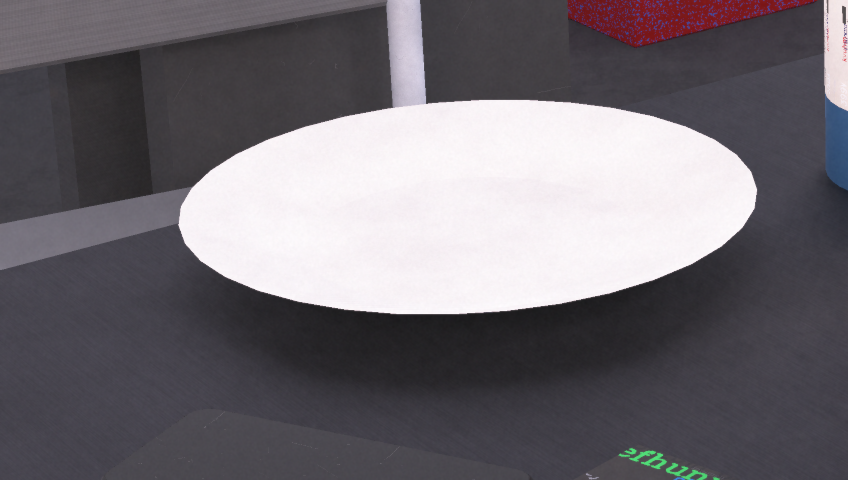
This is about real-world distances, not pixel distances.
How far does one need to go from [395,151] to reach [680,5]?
279.1cm

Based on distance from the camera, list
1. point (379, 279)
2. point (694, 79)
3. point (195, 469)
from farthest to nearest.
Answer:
point (694, 79), point (379, 279), point (195, 469)

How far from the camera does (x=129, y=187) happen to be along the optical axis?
2.710 m

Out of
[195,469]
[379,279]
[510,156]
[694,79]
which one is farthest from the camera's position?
[694,79]

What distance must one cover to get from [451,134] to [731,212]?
0.602ft

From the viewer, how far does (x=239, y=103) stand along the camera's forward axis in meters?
2.631

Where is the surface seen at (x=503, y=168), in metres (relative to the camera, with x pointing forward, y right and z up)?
(1.518, 0.038, 0.034)

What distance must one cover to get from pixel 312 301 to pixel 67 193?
4.586 feet

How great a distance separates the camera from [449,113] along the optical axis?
1.551 m

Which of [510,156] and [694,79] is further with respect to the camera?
[694,79]

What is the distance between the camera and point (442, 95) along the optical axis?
2735 mm

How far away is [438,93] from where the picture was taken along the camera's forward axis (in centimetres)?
273.2

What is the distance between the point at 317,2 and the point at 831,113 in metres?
1.126

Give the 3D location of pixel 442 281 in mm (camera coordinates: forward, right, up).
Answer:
(1398, 8, -18)

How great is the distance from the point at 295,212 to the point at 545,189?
120mm

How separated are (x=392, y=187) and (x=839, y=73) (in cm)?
21.9

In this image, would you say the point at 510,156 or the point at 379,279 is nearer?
the point at 379,279

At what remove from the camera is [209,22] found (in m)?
2.534

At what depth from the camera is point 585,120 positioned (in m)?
1.534

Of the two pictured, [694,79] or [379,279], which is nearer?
[379,279]

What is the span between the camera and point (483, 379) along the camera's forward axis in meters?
1.309

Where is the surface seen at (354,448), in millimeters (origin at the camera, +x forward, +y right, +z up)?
(1237, -27, -82)

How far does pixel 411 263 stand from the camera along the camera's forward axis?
1.419 m
